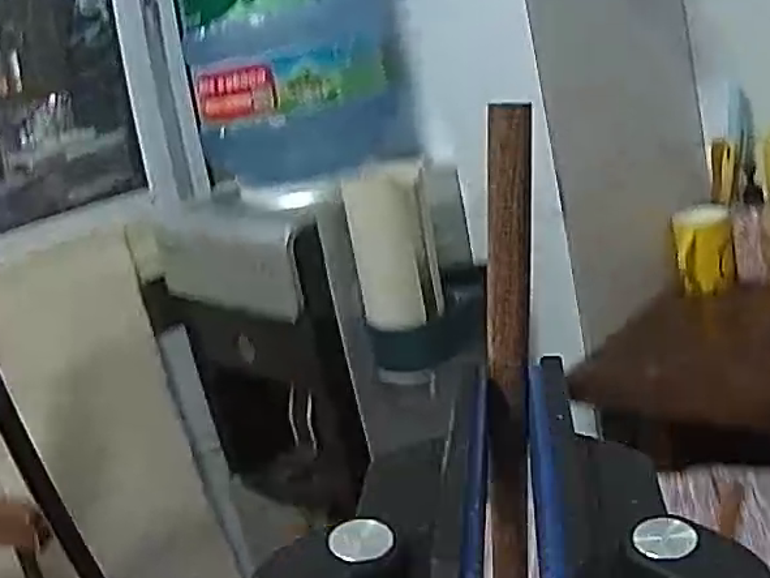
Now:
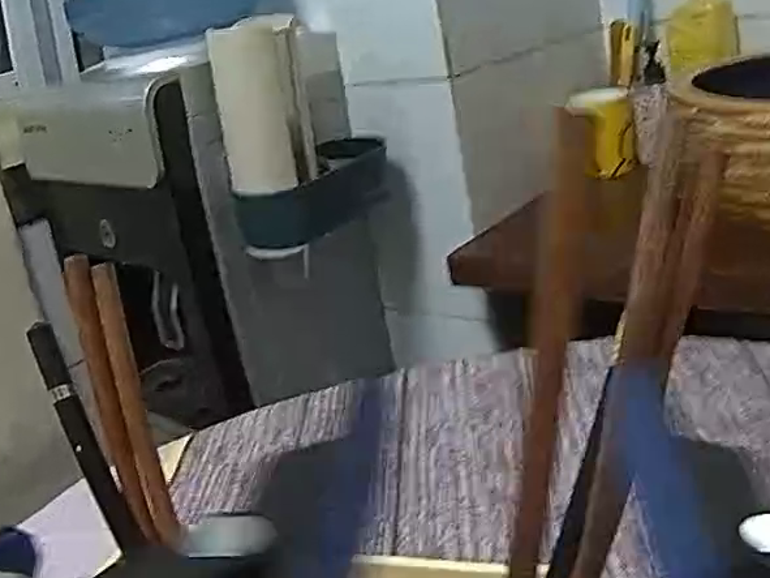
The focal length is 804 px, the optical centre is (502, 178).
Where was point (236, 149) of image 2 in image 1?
[370, 289]
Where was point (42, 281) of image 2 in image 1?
[180, 382]
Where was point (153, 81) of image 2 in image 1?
[291, 223]
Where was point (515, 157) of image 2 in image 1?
[622, 277]
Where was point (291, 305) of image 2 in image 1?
[418, 420]
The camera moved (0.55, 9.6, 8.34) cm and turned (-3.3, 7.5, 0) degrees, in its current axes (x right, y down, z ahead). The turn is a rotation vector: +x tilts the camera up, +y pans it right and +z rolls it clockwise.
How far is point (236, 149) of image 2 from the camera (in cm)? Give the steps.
Match in image 1: (370, 289)
Lens distortion: too large to triangulate
Depth ≈ 76.4 cm
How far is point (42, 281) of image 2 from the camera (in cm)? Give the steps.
Match in image 1: (180, 382)
Lens distortion: too large to triangulate
Depth ≈ 93.0 cm
